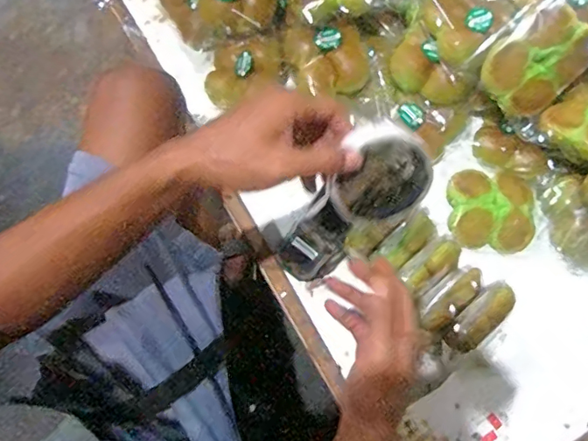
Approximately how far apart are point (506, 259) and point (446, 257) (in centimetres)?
15.2

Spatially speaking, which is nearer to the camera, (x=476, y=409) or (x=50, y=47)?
(x=476, y=409)

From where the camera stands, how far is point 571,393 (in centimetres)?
67.9

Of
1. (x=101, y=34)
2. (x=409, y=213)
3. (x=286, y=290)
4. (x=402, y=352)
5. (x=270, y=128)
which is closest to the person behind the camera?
(x=270, y=128)

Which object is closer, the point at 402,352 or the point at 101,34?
the point at 402,352

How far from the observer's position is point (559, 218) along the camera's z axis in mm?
648

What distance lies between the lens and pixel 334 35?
68.6cm

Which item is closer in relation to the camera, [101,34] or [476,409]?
[476,409]

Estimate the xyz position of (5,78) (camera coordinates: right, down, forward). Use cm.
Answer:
(-57.5, -28.4, 101.2)

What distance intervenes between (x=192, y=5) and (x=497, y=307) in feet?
1.880

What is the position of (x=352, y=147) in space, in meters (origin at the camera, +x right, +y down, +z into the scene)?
(0.044, -0.055, 0.385)

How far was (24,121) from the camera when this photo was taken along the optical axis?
98.1 cm

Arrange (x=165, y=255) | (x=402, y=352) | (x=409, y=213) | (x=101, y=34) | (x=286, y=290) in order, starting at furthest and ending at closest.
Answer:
(x=101, y=34)
(x=286, y=290)
(x=409, y=213)
(x=165, y=255)
(x=402, y=352)

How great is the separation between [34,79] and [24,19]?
0.139 meters

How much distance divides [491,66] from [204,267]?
43.4 centimetres

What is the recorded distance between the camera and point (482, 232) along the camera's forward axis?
68.7cm

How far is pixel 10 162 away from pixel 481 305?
0.866 m

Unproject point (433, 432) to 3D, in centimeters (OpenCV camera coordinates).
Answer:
(18.3, 27.8, 66.5)

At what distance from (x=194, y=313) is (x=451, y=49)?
1.489ft

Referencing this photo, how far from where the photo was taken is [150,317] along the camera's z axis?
515 millimetres

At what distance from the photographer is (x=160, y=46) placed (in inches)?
29.66

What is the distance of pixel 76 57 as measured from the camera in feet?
3.271

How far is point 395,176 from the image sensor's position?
39.9 centimetres
